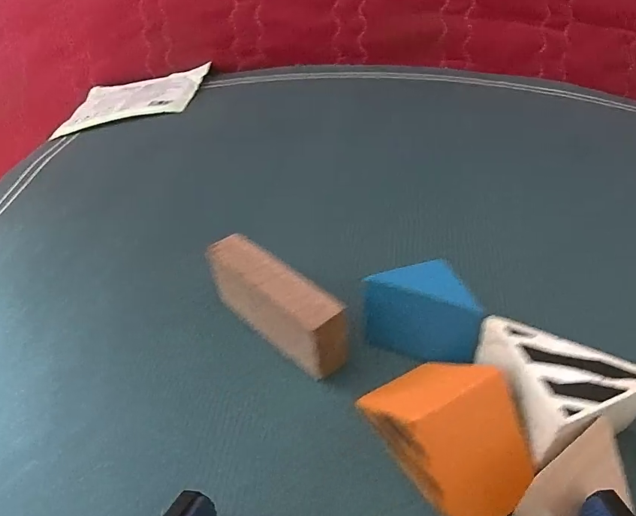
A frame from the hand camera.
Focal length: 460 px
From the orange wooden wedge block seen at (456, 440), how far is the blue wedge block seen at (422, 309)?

46 mm

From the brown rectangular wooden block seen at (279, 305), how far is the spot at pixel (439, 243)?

95 mm

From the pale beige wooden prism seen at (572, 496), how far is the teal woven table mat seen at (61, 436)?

170 mm

